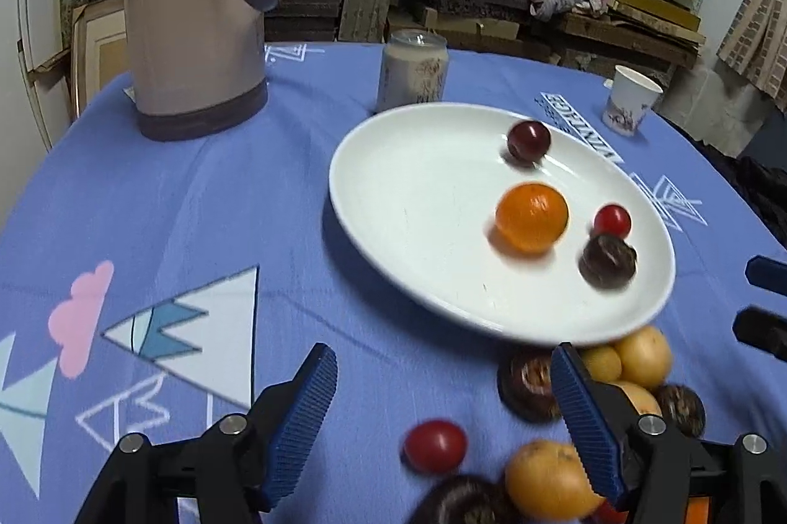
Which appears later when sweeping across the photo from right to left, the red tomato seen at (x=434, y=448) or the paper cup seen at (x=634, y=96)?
The red tomato
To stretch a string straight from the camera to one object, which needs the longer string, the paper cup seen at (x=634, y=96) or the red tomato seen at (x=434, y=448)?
The paper cup
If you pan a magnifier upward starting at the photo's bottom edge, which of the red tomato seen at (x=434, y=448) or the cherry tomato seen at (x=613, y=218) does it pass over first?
The red tomato
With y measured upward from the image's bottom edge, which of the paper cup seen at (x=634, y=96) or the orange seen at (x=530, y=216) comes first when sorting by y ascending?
The orange
